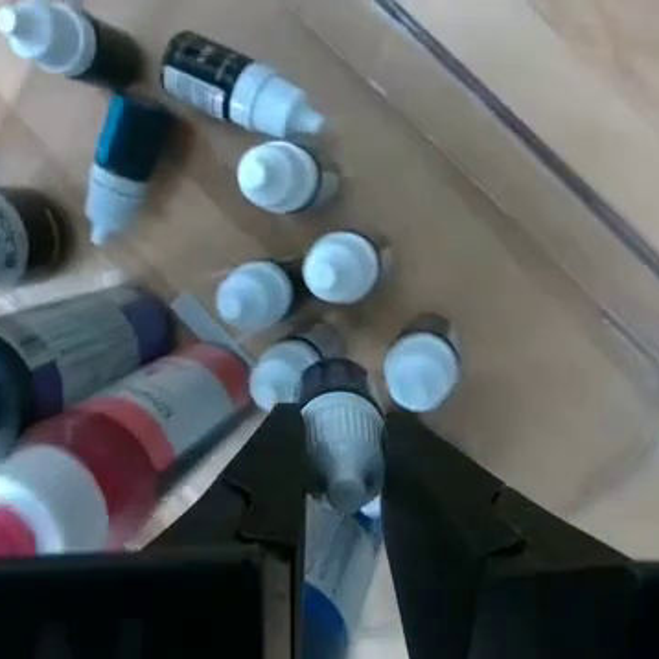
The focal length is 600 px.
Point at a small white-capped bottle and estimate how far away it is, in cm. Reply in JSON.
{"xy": [420, 367], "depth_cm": 14.5}
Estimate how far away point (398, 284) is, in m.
0.183
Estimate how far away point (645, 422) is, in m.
0.172
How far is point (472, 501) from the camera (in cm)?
7.1
